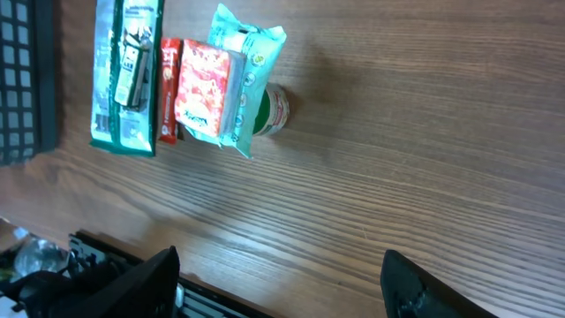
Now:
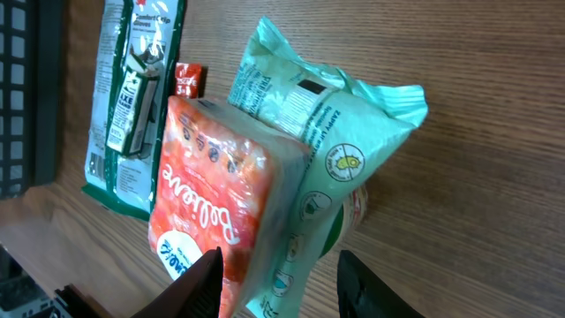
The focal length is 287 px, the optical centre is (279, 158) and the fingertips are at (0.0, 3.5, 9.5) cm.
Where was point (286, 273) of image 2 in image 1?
[240, 114]
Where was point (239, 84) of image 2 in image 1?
[212, 35]
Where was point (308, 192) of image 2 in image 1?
[246, 72]
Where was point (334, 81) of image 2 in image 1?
[252, 29]
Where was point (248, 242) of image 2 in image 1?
[223, 91]
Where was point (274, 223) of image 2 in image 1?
[233, 84]
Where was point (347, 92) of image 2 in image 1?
[258, 33]
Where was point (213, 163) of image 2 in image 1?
[207, 62]
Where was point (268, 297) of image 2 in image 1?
[233, 131]
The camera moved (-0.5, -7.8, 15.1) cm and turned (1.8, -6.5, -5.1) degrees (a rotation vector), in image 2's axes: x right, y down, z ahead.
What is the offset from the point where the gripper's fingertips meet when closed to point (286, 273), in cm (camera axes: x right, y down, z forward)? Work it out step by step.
In image 1: (240, 114)
Lens distortion: small
Corrected for the turn = (240, 114) rotated by (-1.8, 6.5, 5.1) degrees = (276, 122)
Disparity in y = 122 - 273 = -151 px
Pixels from centre = 122 - 158 = -36 px
Depth = (focal length · move down - pixels from centre · move ahead) / disparity = (287 · (-7.8) - (-36) · 15.1) / (-151) = (-2238.6 - (-543.6)) / (-151) = -1695 / (-151) = 11.2 cm
Right of the camera = (x - centre x) · depth / focal length = (286 - 279) · 11.2 / 287 = 0.3 cm
Down from the camera = (y - centre y) · depth / focal length = (273 - 158) · 11.2 / 287 = 4.5 cm
From the fingertips = (right, down, depth) - fingertips = (0.3, 4.5, 11.2) - (0.0, 3.5, 9.5) = (0.3, 1.0, 1.7) cm
Between the fingers? maybe
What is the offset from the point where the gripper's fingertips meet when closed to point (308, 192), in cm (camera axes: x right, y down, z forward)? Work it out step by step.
In image 1: (246, 72)
Lens distortion: small
Corrected for the turn = (246, 72) rotated by (-1.8, 6.5, 5.1) degrees = (286, 81)
Disparity in y = 81 - 192 = -111 px
Pixels from centre = 81 - 158 = -77 px
Depth = (focal length · move down - pixels from centre · move ahead) / disparity = (287 · (-7.8) - (-77) · 15.1) / (-111) = (-2238.6 - (-1162.7)) / (-111) = -1075.9 / (-111) = 9.7 cm
Right of the camera = (x - centre x) · depth / focal length = (308 - 279) · 9.7 / 287 = 1.0 cm
Down from the camera = (y - centre y) · depth / focal length = (192 - 158) · 9.7 / 287 = 1.1 cm
From the fingertips = (right, down, depth) - fingertips = (1.0, 1.1, 9.7) - (0.0, 3.5, 9.5) = (1.0, -2.4, 0.2) cm
Between the fingers? no
